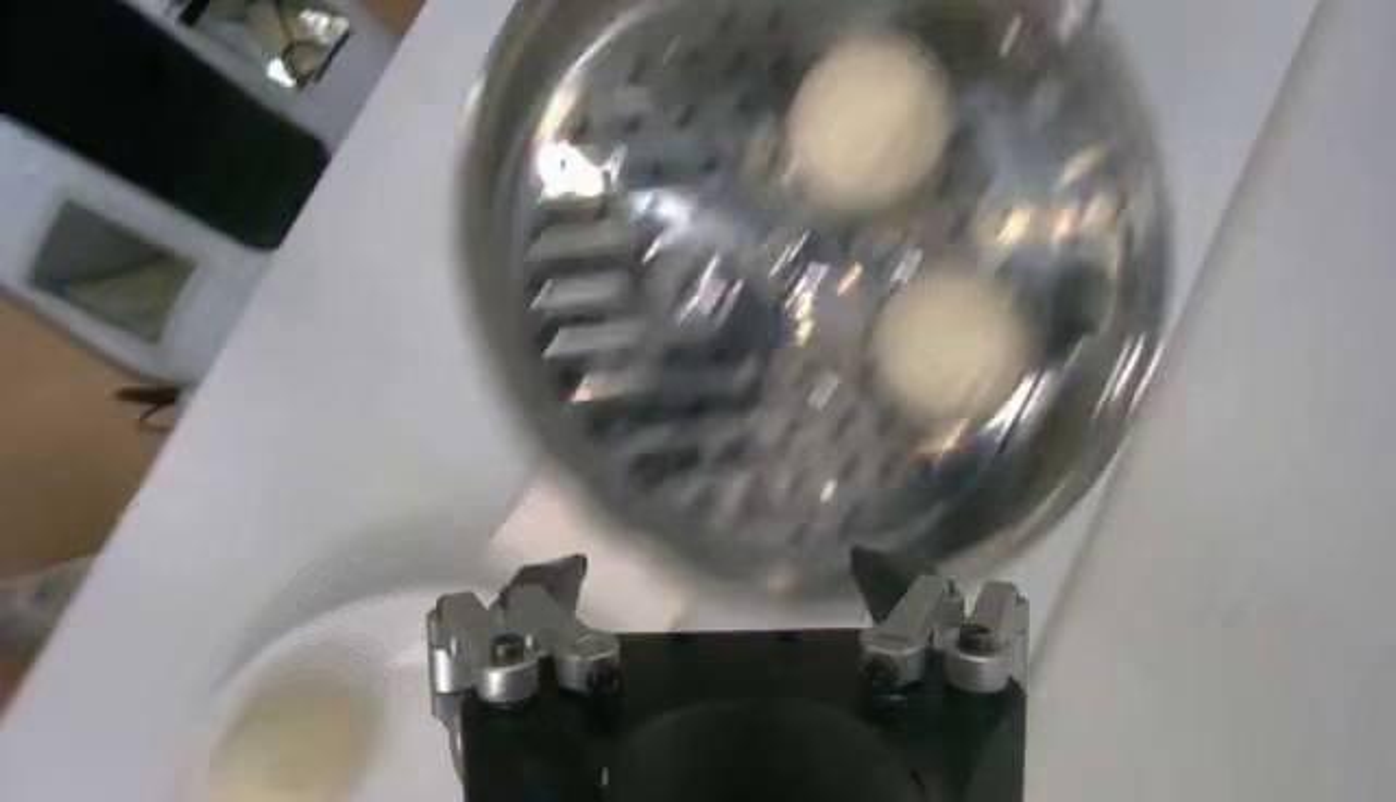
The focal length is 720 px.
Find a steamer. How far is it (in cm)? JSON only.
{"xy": [655, 327], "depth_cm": 34.2}
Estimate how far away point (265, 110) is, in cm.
87.7
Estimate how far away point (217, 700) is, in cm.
41.8
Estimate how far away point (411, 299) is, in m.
0.466
